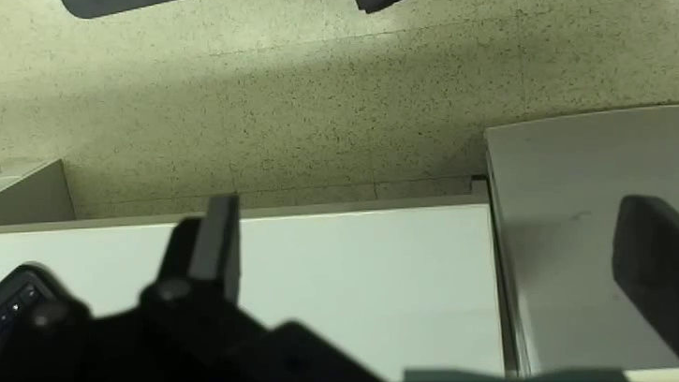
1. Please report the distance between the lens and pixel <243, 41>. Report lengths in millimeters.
About 1499 mm.
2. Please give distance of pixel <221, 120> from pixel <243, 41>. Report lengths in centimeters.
About 19.4 cm.
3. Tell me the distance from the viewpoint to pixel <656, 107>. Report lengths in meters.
About 1.344 m.
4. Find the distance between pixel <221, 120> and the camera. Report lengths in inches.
About 62.0 in.
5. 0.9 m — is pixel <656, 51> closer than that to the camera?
No.
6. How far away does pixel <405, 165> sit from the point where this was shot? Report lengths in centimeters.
About 151.8 cm.
